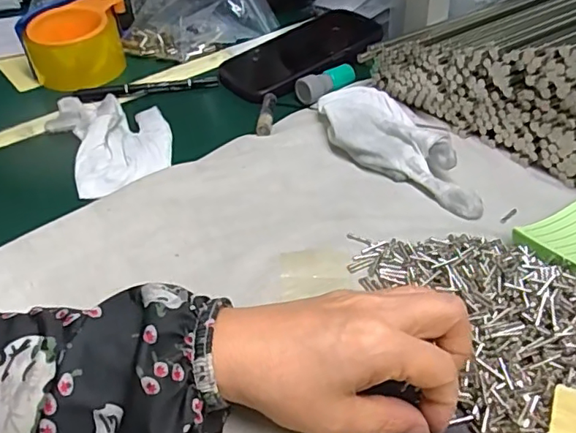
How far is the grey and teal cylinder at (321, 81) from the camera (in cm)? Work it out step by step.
Edge pixels: (296, 96), (353, 67)
True span ≈ 6.2 cm
Span in pixels = √((353 - 296)² + (96 - 67)²) = 64 px
Focal length ≈ 540 px
Distance from the camera = focal length · true span / span in pixels = 540 · 6.2 / 64 = 52.3 cm
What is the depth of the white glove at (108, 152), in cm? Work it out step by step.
Edge pixels: (45, 130), (171, 130)
True span ≈ 11.0 cm
Span in pixels = 171 - 45 = 126 px
Distance from the camera = focal length · true span / span in pixels = 540 · 11.0 / 126 = 47.1 cm
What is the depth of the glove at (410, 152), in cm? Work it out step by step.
Edge pixels: (317, 102), (483, 210)
True span ≈ 15.8 cm
Span in pixels = √((483 - 317)² + (210 - 102)²) = 198 px
Distance from the camera = focal length · true span / span in pixels = 540 · 15.8 / 198 = 43.1 cm
